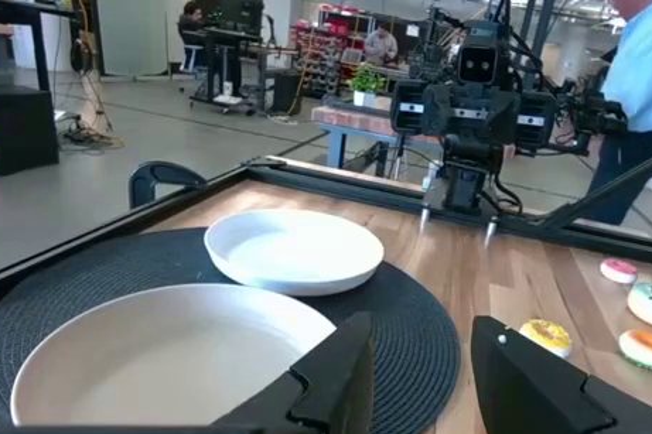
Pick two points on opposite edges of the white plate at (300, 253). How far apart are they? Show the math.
Physical span ~ 18.5 cm
Edges: (208, 252), (382, 252)
Span in pixels = 382 - 208 = 174 px
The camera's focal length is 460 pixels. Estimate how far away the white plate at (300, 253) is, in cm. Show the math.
Depth = focal length * physical span / span in pixels = 460 * 18.5 / 174 = 48.9 cm
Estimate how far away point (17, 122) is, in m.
2.770
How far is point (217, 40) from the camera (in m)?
4.490
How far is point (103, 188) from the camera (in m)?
2.781
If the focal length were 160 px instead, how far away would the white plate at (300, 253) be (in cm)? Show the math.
Depth = focal length * physical span / span in pixels = 160 * 18.5 / 174 = 17.0 cm
